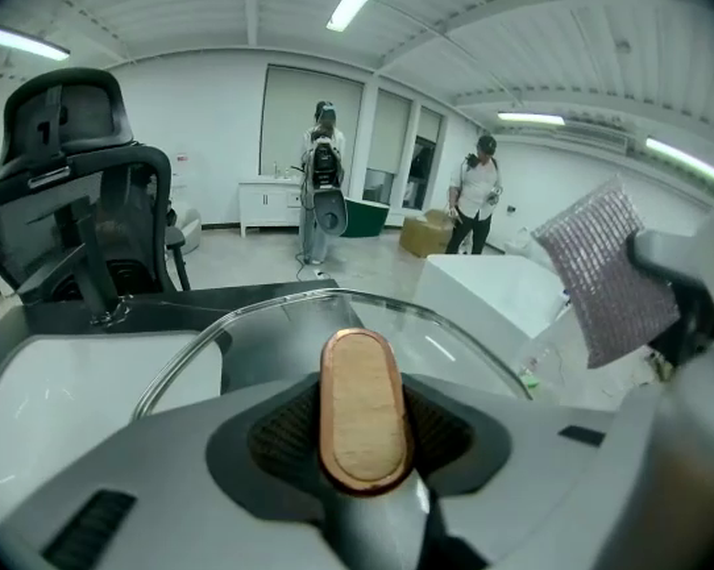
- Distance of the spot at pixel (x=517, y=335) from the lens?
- about 0.68 meters
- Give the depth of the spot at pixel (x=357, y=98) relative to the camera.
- about 2.57 meters
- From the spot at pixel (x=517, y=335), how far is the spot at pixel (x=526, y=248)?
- about 3.73 meters
